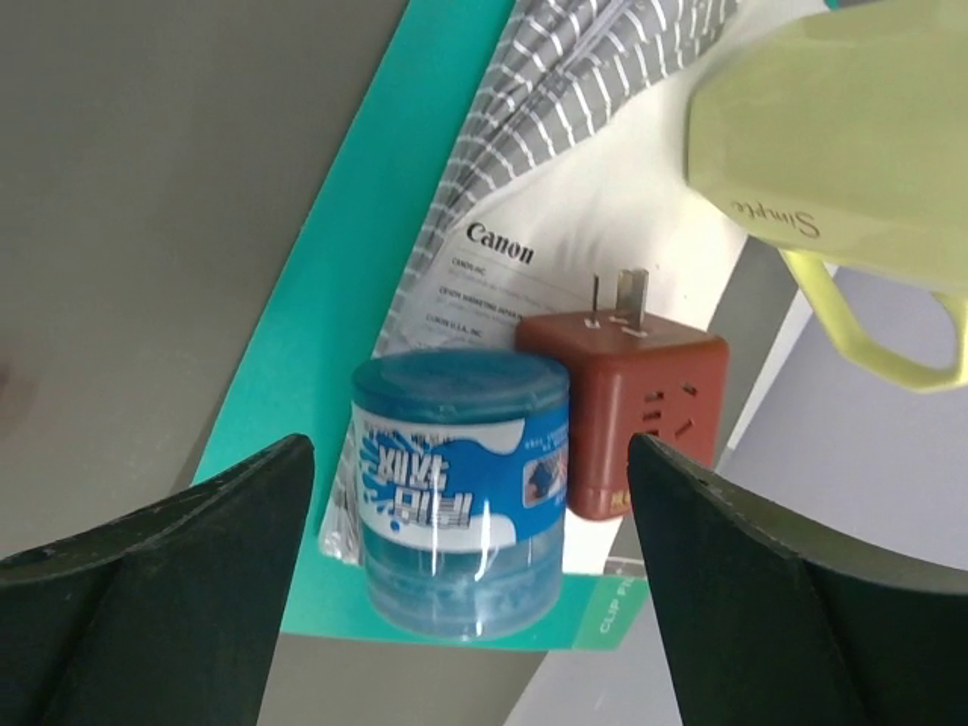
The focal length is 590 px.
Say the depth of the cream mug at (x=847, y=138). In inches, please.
6.2
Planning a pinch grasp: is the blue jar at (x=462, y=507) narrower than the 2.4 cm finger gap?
no
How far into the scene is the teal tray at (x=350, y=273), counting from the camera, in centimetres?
19.5
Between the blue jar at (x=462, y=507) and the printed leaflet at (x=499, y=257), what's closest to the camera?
blue jar
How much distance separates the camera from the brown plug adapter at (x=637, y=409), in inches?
7.1
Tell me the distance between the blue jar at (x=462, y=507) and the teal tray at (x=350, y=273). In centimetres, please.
8.8
